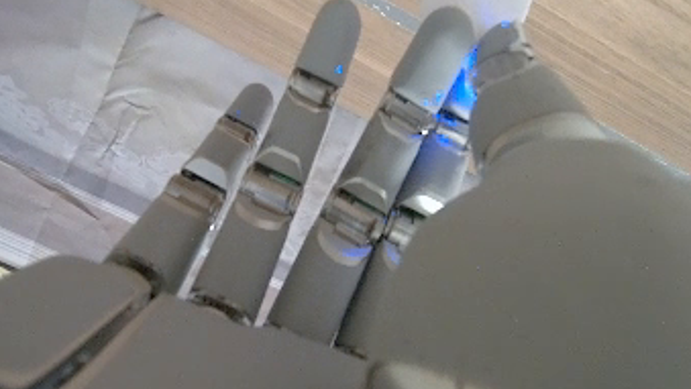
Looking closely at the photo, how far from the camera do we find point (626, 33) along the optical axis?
0.21 metres

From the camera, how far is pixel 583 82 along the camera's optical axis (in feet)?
0.85

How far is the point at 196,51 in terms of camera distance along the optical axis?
0.49 meters

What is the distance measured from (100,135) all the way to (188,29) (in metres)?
0.14

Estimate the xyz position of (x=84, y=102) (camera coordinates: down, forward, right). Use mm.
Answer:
(-88, 462, -275)

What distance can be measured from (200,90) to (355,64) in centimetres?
20.2

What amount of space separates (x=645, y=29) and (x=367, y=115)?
1.076 ft

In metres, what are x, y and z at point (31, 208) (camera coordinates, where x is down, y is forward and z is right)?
(0.014, 0.447, -0.327)

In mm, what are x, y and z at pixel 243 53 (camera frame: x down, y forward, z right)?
(-140, 492, -112)

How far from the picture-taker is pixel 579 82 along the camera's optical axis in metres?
0.26

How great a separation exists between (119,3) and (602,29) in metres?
0.45

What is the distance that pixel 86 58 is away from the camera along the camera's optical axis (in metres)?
0.46

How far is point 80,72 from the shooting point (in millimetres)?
461

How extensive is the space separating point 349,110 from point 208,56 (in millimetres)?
166

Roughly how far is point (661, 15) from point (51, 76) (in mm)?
502

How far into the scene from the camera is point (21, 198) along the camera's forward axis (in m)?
0.45

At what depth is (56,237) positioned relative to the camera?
0.45 m

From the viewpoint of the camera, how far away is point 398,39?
11.94 inches
